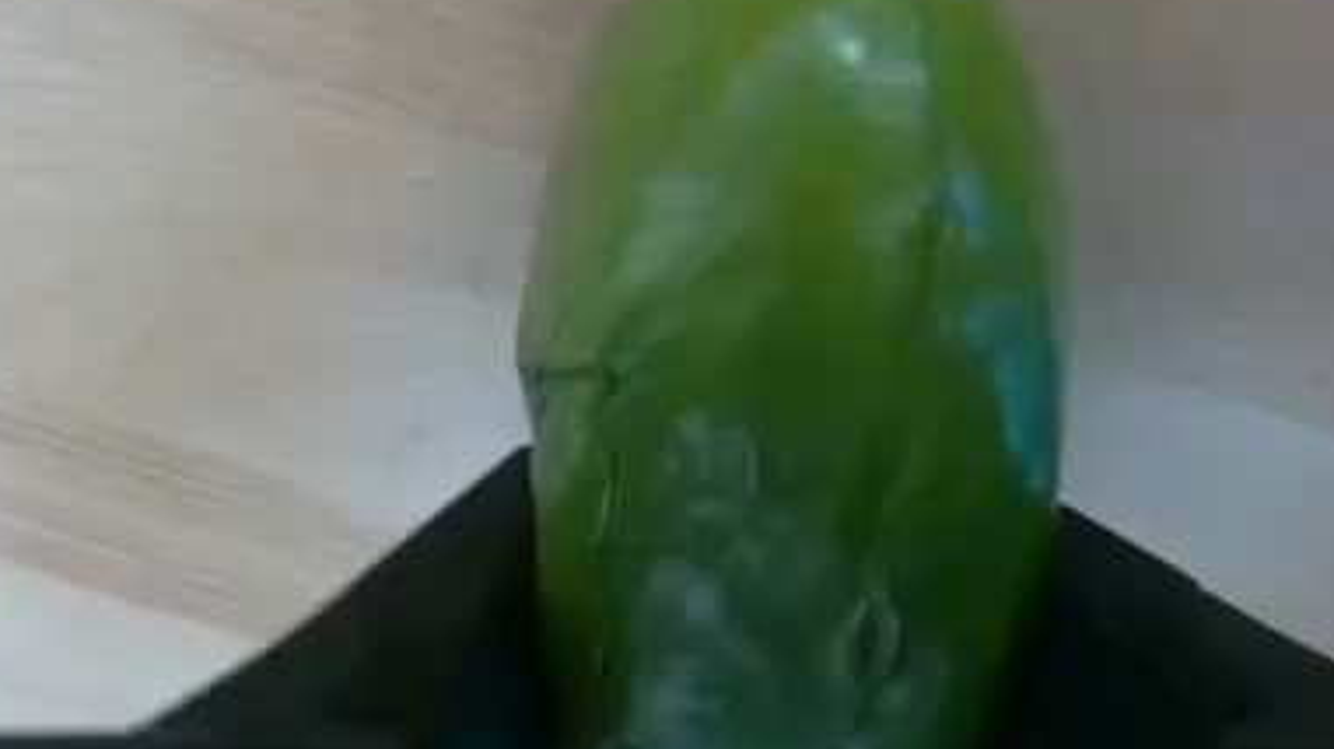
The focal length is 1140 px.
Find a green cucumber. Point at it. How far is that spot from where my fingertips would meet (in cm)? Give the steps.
Where the fingertips would meet: pixel (733, 484), depth: about 10.9 cm
Green cucumber: pixel (800, 334), depth: about 6.8 cm
Ahead = object depth - fingertip depth = 6.8 - 10.9 = -4.1 cm
Right of the fingertips: about 0.0 cm
Down from the fingertips: about -1.6 cm
Straight-line distance = sqrt(ahead^2 + right^2 + down^2) = sqrt((-4.1)^2 + 0.0^2 + (-1.6)^2) = 4.4 cm
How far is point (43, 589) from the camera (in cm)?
12.2
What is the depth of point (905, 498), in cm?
7.1
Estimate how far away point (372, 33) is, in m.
0.083
